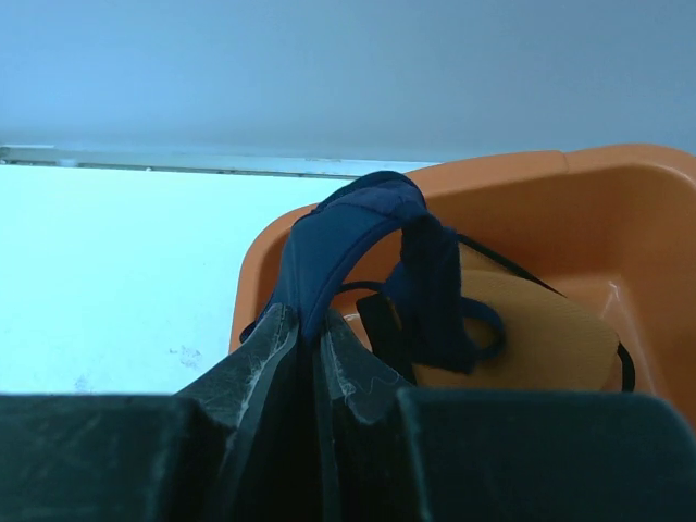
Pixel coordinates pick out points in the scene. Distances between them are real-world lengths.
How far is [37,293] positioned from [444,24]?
51.2 centimetres

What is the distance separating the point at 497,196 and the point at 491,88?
4.79 inches

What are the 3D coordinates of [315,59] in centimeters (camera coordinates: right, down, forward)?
(-2.7, -16.9, 39.2)

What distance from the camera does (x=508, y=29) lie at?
324mm

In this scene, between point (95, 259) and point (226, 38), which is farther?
point (95, 259)

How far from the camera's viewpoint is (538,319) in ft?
0.933

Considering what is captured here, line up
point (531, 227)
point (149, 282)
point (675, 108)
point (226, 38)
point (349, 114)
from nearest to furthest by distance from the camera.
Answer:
point (531, 227)
point (675, 108)
point (226, 38)
point (349, 114)
point (149, 282)

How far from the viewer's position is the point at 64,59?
0.484m

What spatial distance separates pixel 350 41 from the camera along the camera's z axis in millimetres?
368

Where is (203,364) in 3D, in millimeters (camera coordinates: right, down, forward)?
(-129, 93, 413)

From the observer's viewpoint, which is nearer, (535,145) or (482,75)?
(482,75)

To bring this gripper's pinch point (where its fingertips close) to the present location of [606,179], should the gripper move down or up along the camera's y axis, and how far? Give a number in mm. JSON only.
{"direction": "up", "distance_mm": 65}

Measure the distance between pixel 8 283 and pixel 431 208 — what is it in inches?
20.94

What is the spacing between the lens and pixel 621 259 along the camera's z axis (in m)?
0.328

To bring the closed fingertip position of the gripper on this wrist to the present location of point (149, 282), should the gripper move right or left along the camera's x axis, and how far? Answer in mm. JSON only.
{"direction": "left", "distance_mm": 194}

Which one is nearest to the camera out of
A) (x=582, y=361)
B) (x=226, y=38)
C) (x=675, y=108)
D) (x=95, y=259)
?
(x=582, y=361)

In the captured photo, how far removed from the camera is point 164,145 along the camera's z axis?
58.7 centimetres

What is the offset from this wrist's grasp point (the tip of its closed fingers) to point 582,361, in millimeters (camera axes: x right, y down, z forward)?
(144, 38, 122)

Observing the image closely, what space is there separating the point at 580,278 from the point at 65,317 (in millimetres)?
497

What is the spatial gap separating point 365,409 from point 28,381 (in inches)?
20.54

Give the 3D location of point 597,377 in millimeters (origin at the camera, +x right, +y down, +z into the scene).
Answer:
(136, 64, 267)

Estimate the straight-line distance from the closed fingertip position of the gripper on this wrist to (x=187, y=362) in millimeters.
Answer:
309

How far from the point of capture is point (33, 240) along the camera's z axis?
1.878ft

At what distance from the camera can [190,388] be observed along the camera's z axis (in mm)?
81

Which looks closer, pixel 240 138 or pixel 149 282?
pixel 149 282

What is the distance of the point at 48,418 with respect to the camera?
31 millimetres

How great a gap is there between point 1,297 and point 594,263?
62.3 cm
